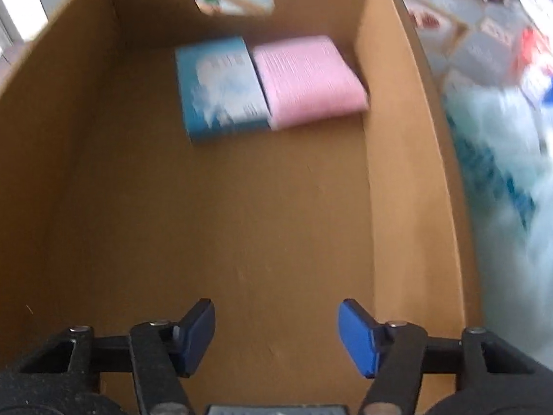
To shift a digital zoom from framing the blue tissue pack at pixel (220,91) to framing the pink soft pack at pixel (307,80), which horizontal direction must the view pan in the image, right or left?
right
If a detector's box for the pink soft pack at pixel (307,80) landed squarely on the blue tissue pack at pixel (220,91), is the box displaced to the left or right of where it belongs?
left
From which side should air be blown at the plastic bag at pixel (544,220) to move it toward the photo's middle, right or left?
right
